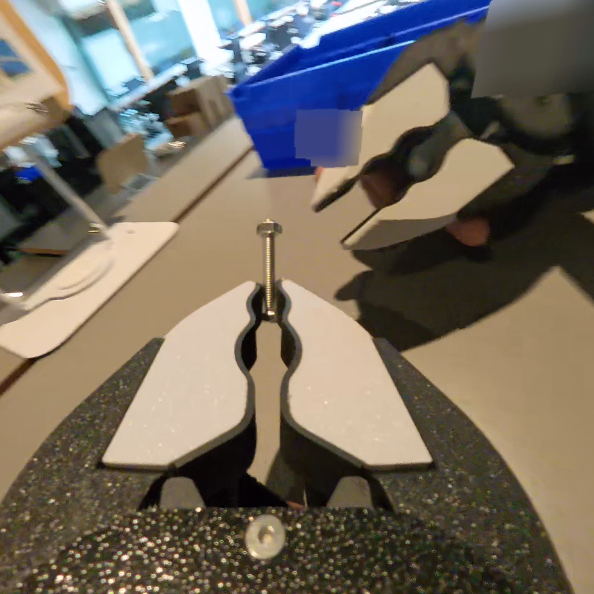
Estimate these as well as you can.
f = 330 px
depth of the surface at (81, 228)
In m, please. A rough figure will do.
1.76 m
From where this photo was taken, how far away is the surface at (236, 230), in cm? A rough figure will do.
37 cm
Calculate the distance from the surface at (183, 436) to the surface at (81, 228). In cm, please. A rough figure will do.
211 cm
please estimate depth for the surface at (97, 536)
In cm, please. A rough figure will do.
5 cm
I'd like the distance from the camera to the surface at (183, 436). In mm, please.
66 mm
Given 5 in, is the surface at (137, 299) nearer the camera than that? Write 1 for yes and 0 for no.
0
